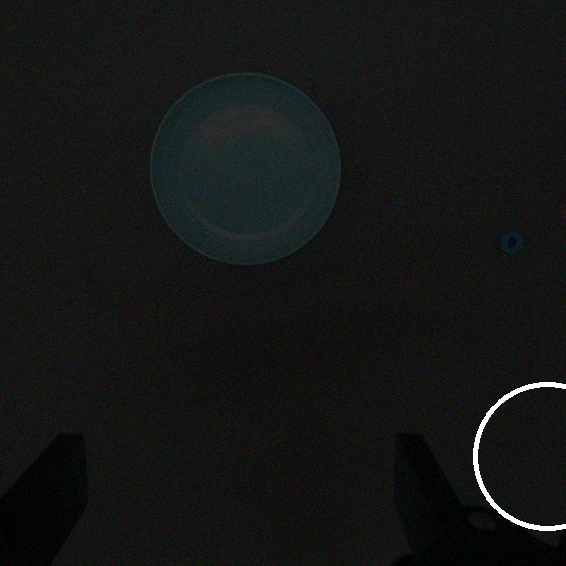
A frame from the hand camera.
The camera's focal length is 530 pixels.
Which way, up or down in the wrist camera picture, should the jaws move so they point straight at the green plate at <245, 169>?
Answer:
Up.
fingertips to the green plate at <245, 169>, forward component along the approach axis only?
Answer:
40.6 centimeters.
